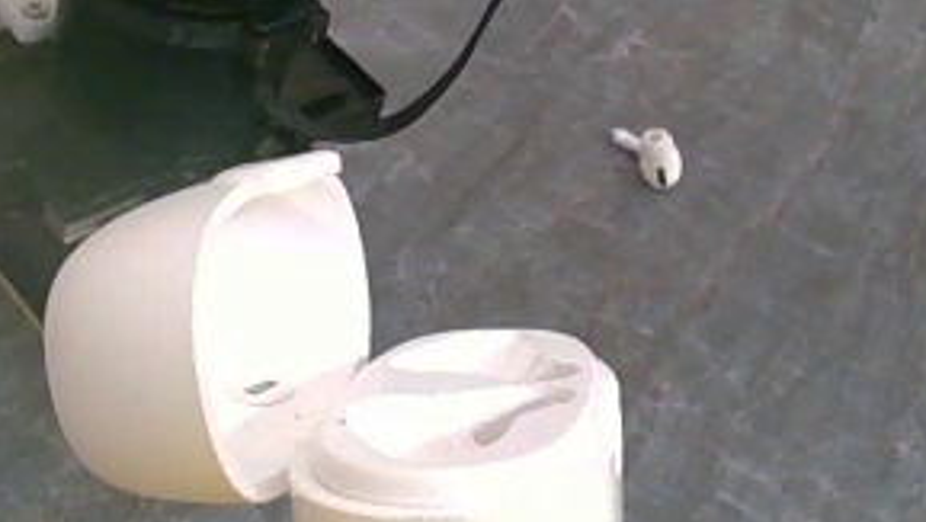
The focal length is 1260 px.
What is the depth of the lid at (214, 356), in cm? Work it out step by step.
True size: about 2.0 cm
Endpoints: (182, 195), (243, 499)
Size in the image = sqrt((243 - 182)^2 + (499 - 195)^2) = 310 px
Depth = focal length * true size / size in the image = 1260 * 2.0 / 310 = 8.1 cm
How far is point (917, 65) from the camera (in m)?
0.56
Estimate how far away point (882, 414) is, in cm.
41.8
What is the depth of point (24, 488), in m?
0.34
